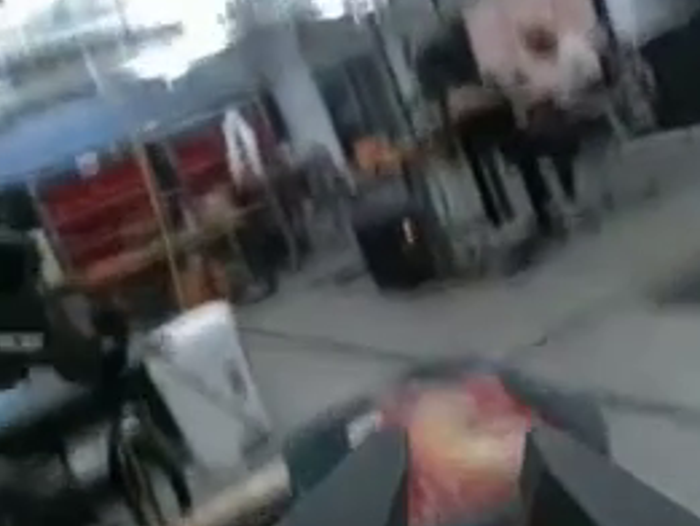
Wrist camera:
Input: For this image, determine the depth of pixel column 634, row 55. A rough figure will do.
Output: 460 centimetres.
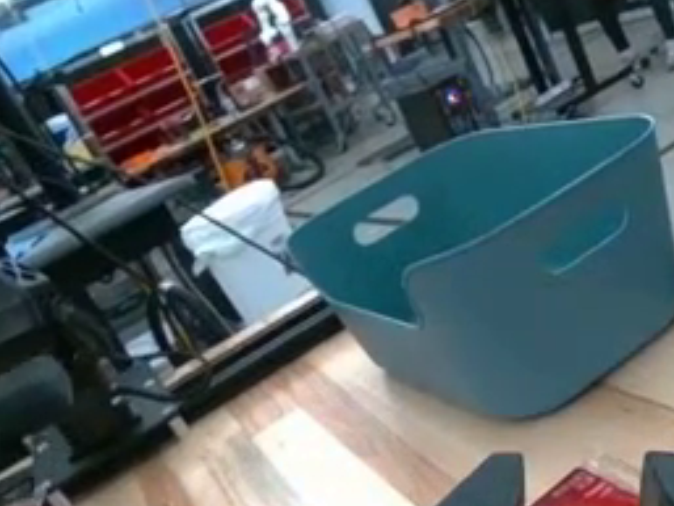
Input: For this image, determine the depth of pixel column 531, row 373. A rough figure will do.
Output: 47 centimetres.
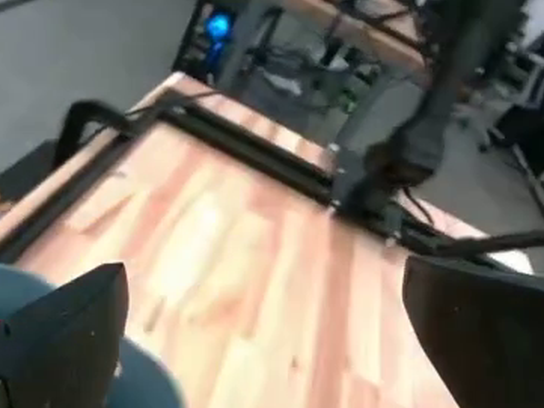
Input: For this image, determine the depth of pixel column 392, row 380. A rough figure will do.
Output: 62 centimetres.
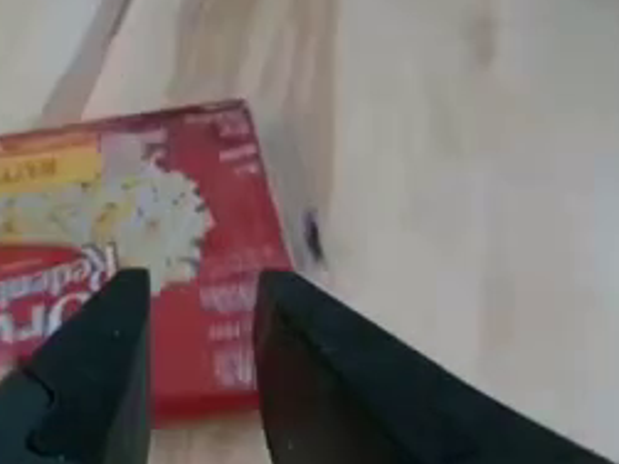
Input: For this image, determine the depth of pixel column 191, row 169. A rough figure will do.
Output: 25 centimetres.
